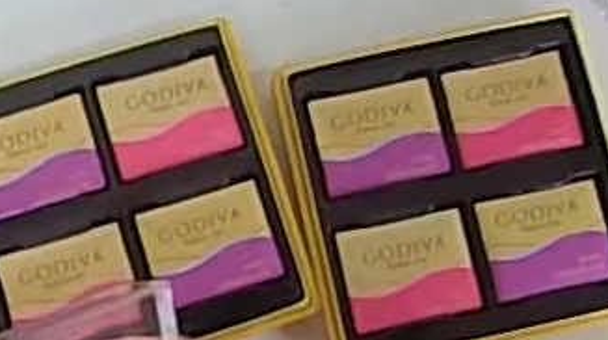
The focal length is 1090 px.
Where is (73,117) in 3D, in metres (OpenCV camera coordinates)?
(-0.071, -0.016, 0.334)

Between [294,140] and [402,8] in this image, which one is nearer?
[294,140]

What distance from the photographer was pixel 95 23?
37.0 cm

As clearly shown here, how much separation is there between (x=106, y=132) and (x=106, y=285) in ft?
0.15

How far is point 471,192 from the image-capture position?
13.15 inches

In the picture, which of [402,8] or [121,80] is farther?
[402,8]

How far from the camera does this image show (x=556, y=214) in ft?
1.10

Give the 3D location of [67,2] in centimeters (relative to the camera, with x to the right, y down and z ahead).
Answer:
(-8.1, -5.7, 37.1)

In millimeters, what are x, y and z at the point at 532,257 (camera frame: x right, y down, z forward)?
(69, 26, 332)

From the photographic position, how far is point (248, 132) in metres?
0.34

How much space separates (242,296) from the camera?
0.33 meters

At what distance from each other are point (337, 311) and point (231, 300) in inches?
1.26

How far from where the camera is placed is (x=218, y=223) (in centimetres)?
33.1

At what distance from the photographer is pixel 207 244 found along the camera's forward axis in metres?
0.33

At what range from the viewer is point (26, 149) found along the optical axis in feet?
1.09

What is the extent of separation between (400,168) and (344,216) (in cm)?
2.3

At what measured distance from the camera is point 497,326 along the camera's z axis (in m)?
0.33

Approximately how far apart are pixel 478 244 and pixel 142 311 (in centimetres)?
10.3

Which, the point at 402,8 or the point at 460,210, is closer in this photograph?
the point at 460,210

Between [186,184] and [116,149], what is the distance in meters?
0.02
